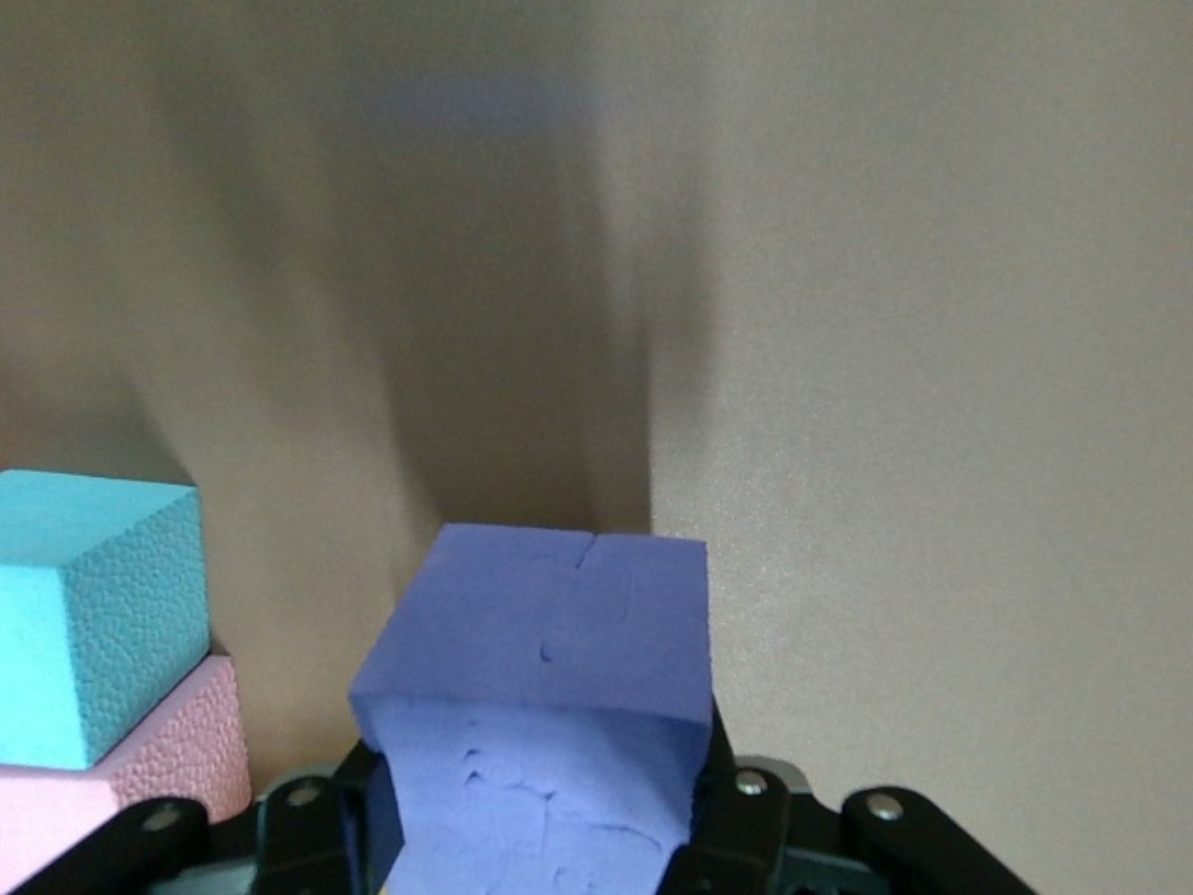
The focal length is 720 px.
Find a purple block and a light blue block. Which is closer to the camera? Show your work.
Purple block: at (532, 694), depth ≈ 12.0 cm
Light blue block: at (105, 623), depth ≈ 19.2 cm
Depths: 12.0 < 19.2
Closer: purple block
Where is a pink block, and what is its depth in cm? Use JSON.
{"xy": [189, 754], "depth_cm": 22.5}
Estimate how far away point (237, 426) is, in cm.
22.3
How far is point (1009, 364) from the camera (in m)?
0.211
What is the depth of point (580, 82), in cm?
19.4
